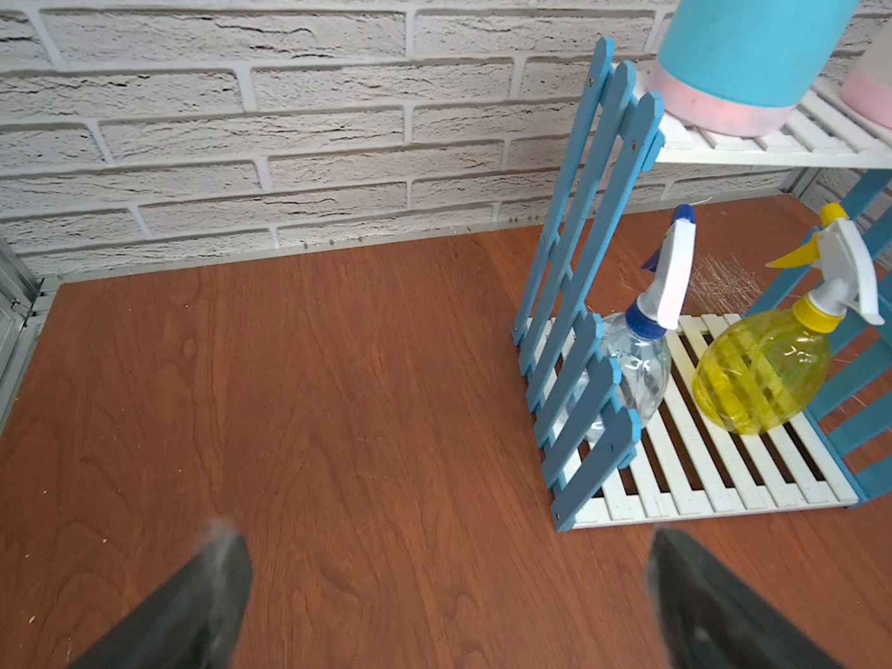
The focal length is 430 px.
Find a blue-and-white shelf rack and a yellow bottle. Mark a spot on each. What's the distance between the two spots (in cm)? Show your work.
Blue-and-white shelf rack: at (826, 136), depth ~ 26.0 cm
Yellow bottle: at (762, 370), depth ~ 38.6 cm
Offset in the image plane ~ 15.9 cm
Depth offset = 38.6 - 26.0 = 12.6 cm
Distance = sqrt(offset in the image plane**2 + depth offset**2) = sqrt(15.9**2 + 12.6**2) = 20.3 cm
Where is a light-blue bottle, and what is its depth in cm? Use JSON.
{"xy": [766, 9], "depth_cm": 20.7}
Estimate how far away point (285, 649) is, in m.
0.305
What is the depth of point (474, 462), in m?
0.402
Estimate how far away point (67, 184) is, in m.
0.457
